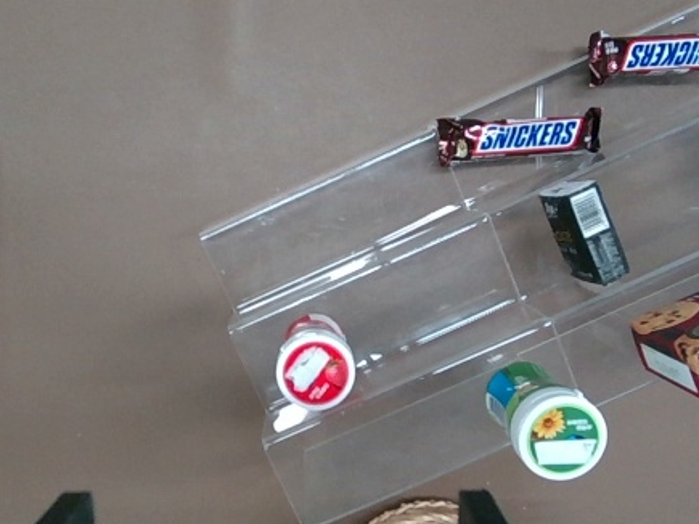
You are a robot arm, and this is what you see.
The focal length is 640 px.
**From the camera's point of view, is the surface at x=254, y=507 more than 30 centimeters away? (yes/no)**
Yes

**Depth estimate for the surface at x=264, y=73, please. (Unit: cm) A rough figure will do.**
57 centimeters

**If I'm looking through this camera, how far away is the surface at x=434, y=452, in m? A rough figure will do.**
0.51 meters

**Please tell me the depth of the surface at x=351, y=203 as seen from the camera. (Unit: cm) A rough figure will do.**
58 centimeters

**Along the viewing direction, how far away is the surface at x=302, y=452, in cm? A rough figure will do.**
51 centimeters

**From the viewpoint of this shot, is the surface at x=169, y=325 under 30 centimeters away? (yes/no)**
No

